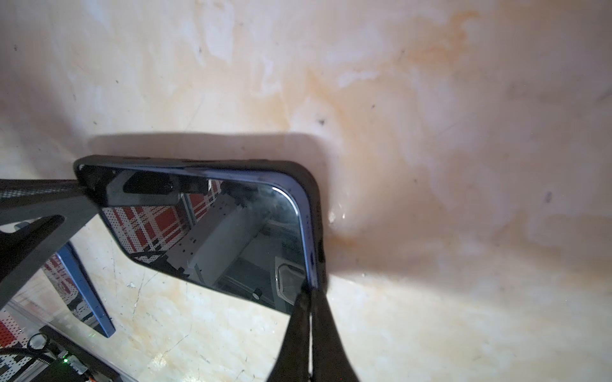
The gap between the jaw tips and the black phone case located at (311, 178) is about 55 millimeters.
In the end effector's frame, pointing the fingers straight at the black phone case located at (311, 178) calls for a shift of 2 millimeters right and 54 millimeters up.
